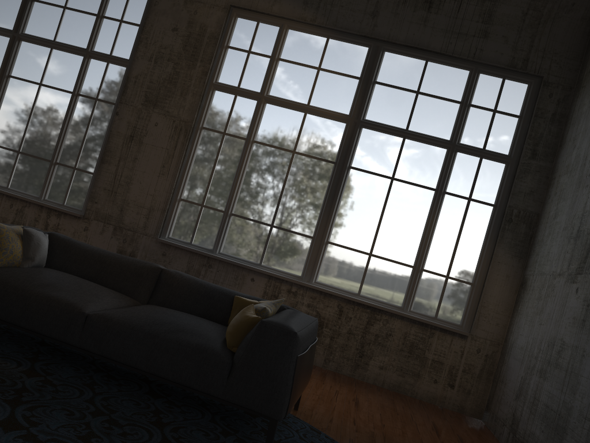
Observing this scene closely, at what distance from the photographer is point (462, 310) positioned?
6445 mm

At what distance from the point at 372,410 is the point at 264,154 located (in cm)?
358

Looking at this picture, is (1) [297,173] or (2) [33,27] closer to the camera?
(1) [297,173]

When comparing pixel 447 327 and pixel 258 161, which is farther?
pixel 258 161

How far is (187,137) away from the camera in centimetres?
701

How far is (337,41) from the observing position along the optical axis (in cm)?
691

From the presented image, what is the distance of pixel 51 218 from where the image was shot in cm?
719

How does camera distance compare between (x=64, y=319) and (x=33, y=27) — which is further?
(x=33, y=27)

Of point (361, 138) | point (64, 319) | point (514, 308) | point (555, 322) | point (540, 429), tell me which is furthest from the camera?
point (361, 138)

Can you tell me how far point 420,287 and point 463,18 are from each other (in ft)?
11.6

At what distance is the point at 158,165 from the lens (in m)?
7.04

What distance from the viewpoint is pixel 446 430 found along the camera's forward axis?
5.24 m

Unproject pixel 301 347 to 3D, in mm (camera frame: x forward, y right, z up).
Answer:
(3402, 44, -729)

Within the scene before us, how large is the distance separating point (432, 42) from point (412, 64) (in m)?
0.36

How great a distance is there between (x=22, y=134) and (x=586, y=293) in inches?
292

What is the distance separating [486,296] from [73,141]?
6.01 m

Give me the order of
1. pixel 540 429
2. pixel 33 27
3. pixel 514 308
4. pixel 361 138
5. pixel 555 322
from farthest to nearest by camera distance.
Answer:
1. pixel 33 27
2. pixel 361 138
3. pixel 514 308
4. pixel 555 322
5. pixel 540 429

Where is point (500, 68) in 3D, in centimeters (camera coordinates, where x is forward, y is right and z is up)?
(660, 266, 219)

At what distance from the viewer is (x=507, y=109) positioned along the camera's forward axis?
6554 mm

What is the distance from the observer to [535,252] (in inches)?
239

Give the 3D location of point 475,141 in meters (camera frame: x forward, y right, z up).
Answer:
(6.58, 2.32, 1.25)

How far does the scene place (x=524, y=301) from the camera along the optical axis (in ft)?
19.6

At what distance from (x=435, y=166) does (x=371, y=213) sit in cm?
102
